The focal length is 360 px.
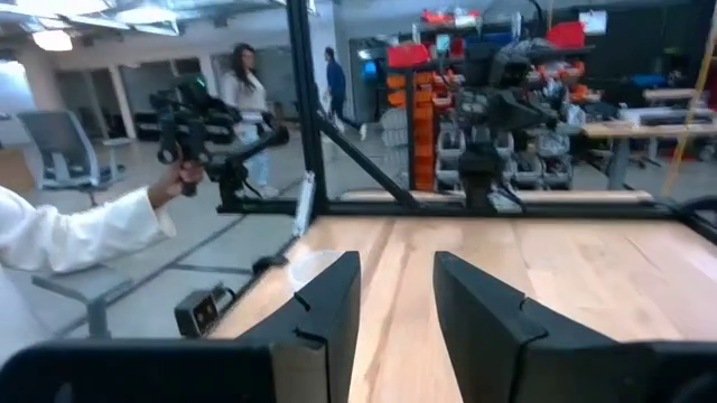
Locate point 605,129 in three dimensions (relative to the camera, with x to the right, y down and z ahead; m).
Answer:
(1.431, -0.435, 2.107)

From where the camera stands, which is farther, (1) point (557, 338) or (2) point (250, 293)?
(2) point (250, 293)

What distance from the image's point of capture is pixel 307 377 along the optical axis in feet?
0.154

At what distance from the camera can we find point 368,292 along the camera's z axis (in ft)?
1.774

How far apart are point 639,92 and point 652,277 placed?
359.6cm

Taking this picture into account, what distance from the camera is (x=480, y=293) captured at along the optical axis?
0.250ft

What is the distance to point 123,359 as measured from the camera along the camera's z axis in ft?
0.115

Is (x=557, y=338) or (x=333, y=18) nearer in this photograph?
(x=557, y=338)

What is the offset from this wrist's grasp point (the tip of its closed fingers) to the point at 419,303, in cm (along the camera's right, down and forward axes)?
(7.0, 12.2, 39.4)

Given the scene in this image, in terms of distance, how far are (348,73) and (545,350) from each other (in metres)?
4.995

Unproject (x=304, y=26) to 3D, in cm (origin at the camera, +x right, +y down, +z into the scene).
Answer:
(-11.6, -35.7, 72.6)

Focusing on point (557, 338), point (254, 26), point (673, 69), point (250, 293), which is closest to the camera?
point (557, 338)

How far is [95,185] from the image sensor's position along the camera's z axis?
302.0cm

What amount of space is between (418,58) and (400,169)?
0.909 meters

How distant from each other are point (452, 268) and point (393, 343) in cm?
37.4

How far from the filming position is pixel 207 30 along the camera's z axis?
453.4 cm

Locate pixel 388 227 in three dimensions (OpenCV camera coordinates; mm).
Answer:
(56, 52, 777)

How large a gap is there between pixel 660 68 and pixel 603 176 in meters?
1.559

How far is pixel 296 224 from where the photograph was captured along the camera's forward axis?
789 millimetres

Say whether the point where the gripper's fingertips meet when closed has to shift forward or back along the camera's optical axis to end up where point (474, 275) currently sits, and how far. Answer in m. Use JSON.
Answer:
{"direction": "back", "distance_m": 0.023}

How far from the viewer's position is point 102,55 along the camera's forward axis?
4.532 m

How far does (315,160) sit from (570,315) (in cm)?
56.7

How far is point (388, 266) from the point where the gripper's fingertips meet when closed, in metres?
0.510

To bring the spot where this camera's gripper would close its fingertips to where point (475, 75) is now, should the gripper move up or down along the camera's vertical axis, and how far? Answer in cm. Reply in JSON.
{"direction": "up", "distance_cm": 24.1}

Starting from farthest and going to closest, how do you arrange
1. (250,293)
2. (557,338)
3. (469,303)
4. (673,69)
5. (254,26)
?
1. (254,26)
2. (673,69)
3. (250,293)
4. (469,303)
5. (557,338)

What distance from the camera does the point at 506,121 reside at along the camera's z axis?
557 mm

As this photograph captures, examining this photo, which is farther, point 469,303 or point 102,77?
point 102,77
